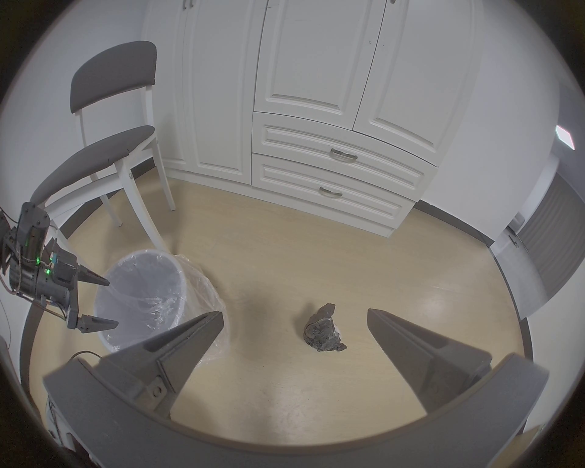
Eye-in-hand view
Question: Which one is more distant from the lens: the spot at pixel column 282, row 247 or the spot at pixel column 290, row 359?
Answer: the spot at pixel column 282, row 247

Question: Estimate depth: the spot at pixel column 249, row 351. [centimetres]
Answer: roughly 37.5 centimeters

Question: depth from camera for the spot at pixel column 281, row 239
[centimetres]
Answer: roughly 68.8 centimeters

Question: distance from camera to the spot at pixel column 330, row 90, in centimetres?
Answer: roughly 43.0 centimeters

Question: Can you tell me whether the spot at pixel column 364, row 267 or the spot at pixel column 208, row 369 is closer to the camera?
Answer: the spot at pixel column 208, row 369

